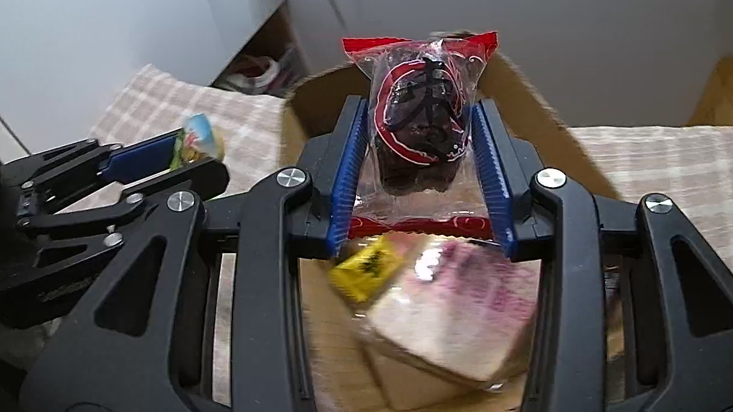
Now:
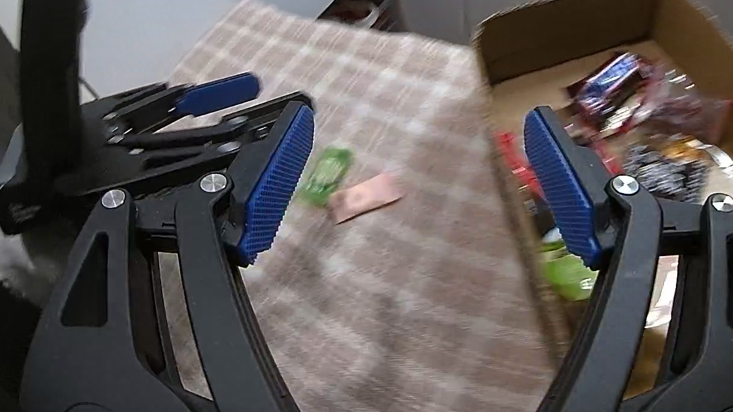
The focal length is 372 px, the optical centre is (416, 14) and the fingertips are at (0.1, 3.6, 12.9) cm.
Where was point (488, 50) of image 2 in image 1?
[304, 111]
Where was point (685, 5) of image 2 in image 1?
[493, 54]
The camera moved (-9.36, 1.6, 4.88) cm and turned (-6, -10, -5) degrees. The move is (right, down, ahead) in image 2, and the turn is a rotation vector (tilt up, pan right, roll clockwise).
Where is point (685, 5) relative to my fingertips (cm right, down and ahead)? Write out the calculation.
Same point in image 1: (493, 54)
Lens distortion: too large to triangulate
Estimated depth ≈ 22.3 cm
Right of the camera ≈ 20.0 cm
Down from the camera ≈ -0.7 cm
Offset = (right, down, depth) - fingertips = (20.0, -0.7, 22.3) - (0.1, 3.6, 12.9) = (19.9, -4.3, 9.4) cm
Would the fingertips close on that exact spot? no
